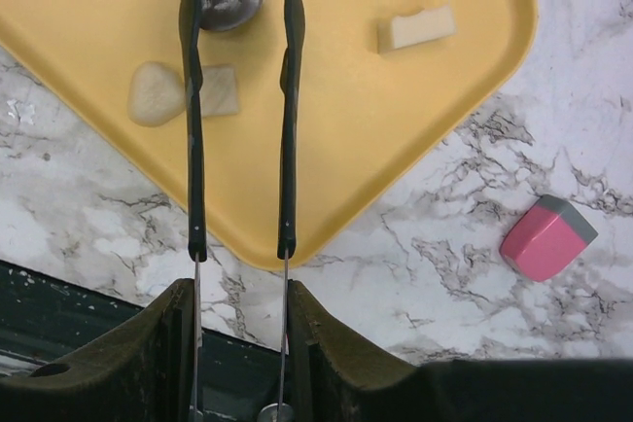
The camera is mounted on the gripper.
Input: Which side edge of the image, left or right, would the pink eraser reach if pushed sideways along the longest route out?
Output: Left
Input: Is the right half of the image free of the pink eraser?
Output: No
